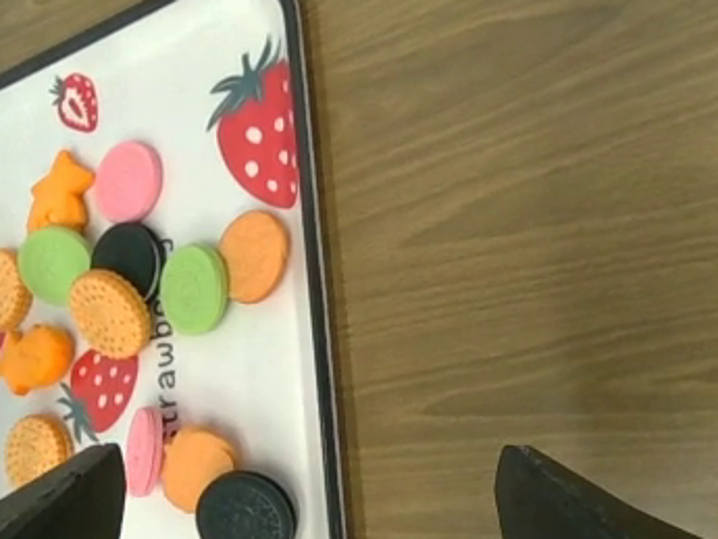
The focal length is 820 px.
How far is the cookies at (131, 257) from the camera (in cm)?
42.5
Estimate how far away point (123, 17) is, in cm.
44.3
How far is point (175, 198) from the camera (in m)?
0.420
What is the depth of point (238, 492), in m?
0.361
